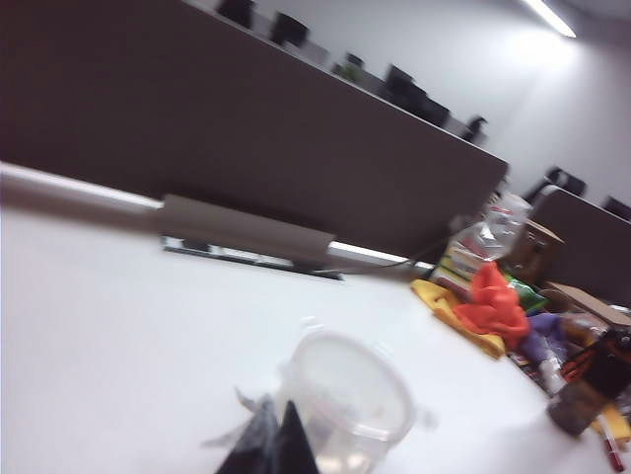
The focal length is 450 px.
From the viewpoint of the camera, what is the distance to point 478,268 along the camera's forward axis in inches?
43.14

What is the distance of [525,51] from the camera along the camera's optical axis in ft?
13.413

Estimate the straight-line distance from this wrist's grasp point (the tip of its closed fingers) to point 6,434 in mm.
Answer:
396

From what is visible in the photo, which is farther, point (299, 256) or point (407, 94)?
point (407, 94)

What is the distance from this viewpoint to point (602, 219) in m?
1.353

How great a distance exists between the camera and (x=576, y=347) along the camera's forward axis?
105.8cm

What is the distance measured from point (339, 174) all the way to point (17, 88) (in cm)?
53.5

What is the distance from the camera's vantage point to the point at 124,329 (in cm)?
53.3

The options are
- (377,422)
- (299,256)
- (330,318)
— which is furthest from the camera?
(299,256)

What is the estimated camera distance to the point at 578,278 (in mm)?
1443

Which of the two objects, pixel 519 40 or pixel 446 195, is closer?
pixel 446 195

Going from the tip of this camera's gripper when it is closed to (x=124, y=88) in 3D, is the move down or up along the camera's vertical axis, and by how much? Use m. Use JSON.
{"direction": "up", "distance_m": 0.255}

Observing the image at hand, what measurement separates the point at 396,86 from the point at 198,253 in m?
3.220

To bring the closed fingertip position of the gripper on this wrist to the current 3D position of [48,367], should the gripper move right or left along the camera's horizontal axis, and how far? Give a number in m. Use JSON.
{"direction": "left", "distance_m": 0.262}

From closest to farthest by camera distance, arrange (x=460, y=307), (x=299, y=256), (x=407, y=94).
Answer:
(x=299, y=256) → (x=460, y=307) → (x=407, y=94)

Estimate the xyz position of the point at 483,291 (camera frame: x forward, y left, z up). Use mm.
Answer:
(1050, -374, -125)

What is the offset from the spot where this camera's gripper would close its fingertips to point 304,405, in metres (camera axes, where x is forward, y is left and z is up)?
(0.392, 0.012, -0.143)

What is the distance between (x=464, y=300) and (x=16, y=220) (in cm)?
91.4

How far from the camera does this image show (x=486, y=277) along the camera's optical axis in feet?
3.498

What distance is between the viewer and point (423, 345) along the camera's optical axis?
85.4 centimetres

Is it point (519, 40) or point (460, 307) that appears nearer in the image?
point (460, 307)

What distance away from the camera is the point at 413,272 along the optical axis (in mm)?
1169

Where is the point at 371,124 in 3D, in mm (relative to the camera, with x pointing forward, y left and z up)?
(856, -91, 217)

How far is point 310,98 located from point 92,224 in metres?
0.407

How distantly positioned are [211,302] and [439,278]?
0.656 metres

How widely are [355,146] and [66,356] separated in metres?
0.601

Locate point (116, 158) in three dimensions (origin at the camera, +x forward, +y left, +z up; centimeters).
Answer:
(70.5, 32.5, 12.5)
